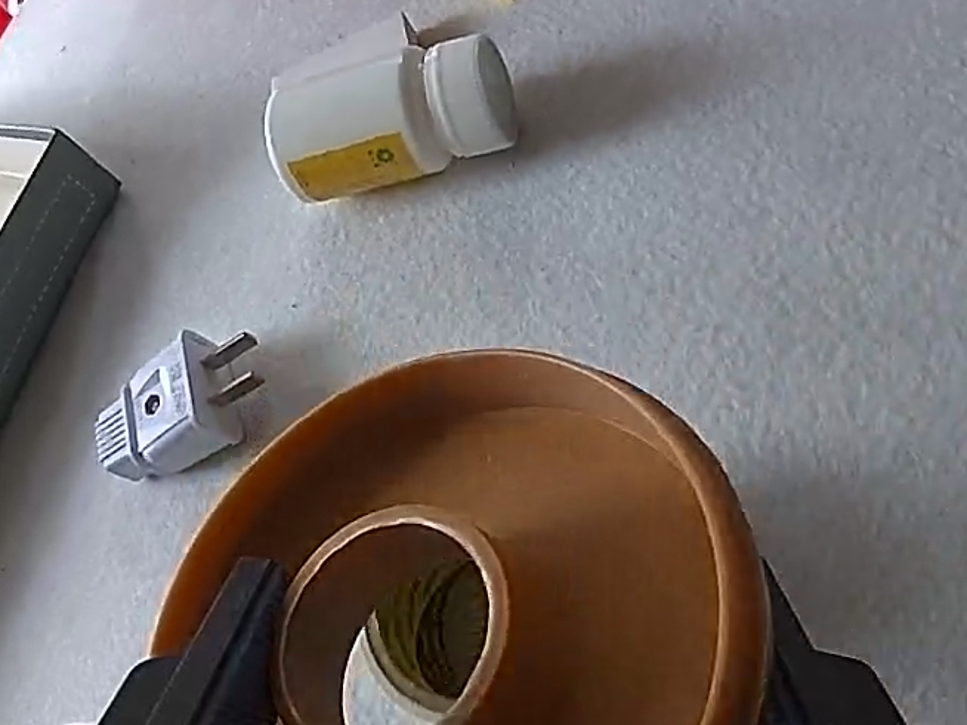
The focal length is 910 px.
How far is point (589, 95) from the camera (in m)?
0.24
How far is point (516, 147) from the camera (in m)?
0.24
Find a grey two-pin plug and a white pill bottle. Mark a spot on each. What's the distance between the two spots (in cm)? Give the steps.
Grey two-pin plug: at (176, 413), depth ~ 22.9 cm
White pill bottle: at (382, 119), depth ~ 22.6 cm
Gap in the image plane ~ 9.3 cm
Depth gap = 22.9 - 22.6 = 0.3 cm
Total distance = sqrt(gap in the image plane**2 + depth gap**2) = sqrt(9.3**2 + 0.3**2) = 9.3 cm
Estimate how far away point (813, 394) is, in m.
0.18
